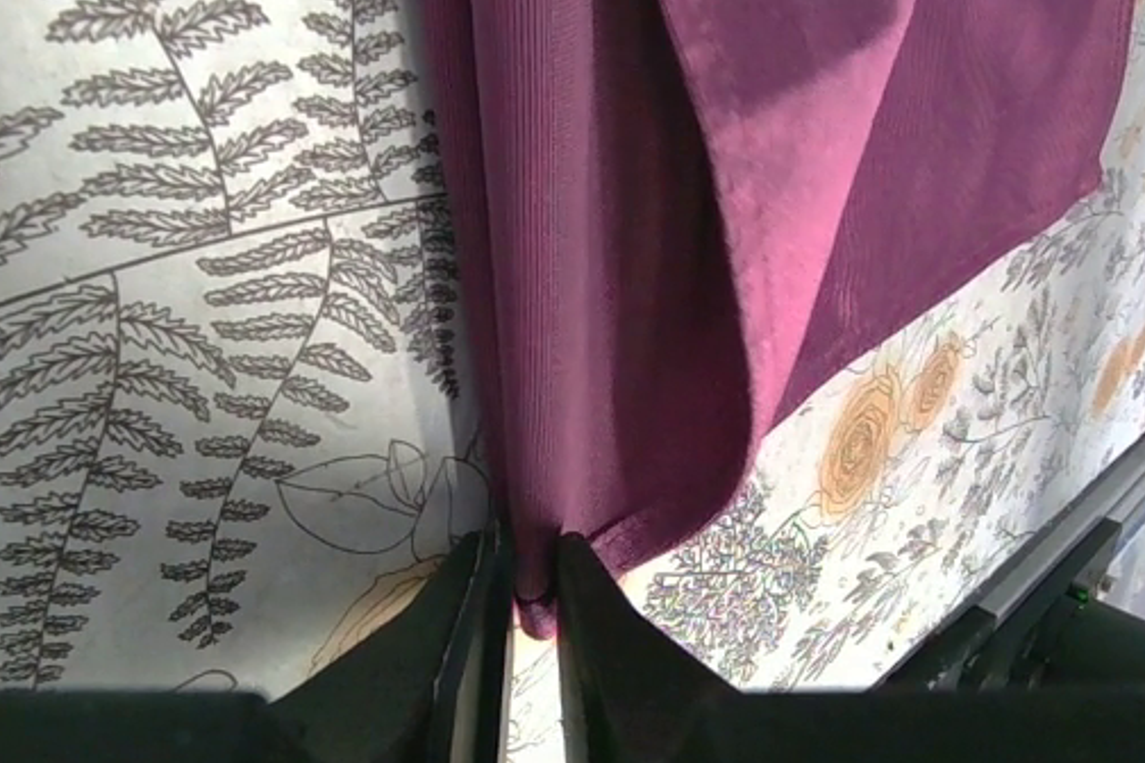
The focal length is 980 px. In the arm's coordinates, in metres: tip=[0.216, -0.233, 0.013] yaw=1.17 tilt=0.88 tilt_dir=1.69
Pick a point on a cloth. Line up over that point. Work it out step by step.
Cloth: pixel (778, 69)
Going straight down, the gripper lands at: (524, 542)
Error right in the image: about 0.060 m
Error up in the image: about 0.063 m
Image right, in the arm's axes = (cos(yaw), sin(yaw)) = (cos(1.17), sin(1.17)) = (0.390, 0.921)
Image up, in the arm's axes = (-sin(yaw), cos(yaw)) = (-0.921, 0.390)
Move = error right * image right + error up * image up = 0.060 * (0.390, 0.921) + 0.063 * (-0.921, 0.390) = (-0.035, 0.080) m
Target = tip + move = (0.216, -0.233) + (-0.035, 0.080) = (0.181, -0.153) m
Length of the move = sqrt((-0.035)^2 + 0.080^2) = 0.087 m
Lined up to begin with (within 0.02 m)? 0.087 >= 0.02, so no
